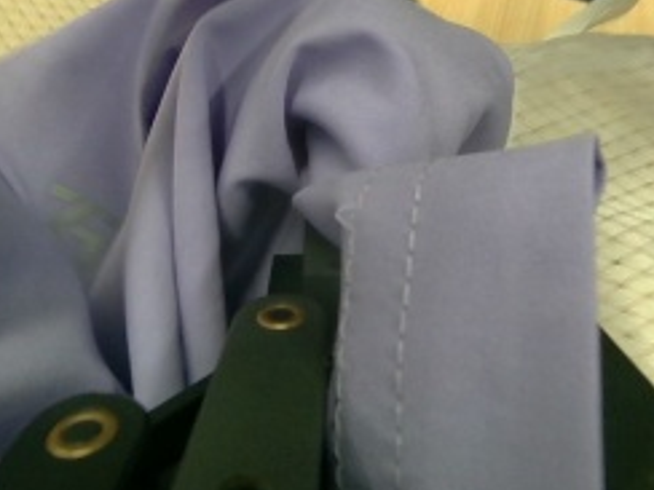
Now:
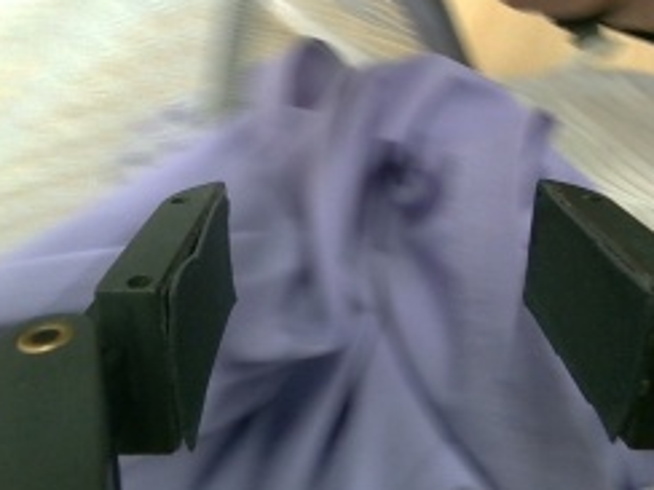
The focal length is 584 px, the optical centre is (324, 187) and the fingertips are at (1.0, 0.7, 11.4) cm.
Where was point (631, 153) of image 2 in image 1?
[653, 151]
